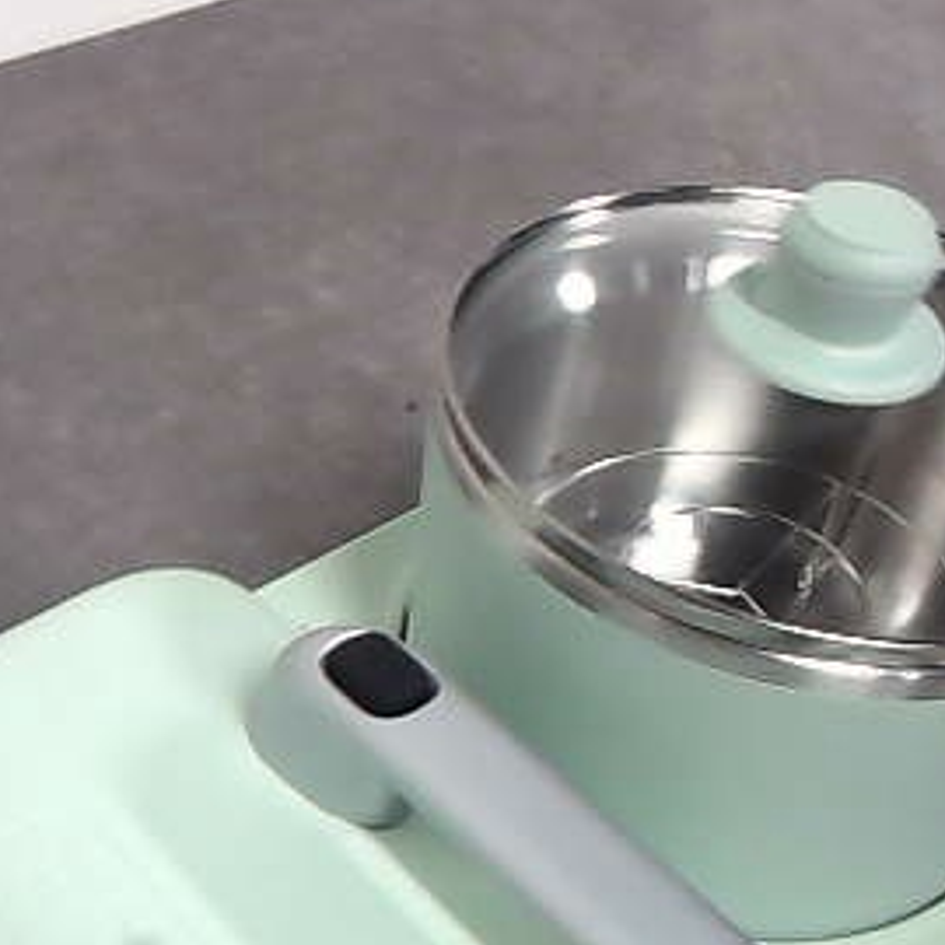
Prompt: Can you estimate how wide the lid knob at (x=827, y=316) actually is? Tell me briefly.
Response: Approximately 4.4 centimetres.

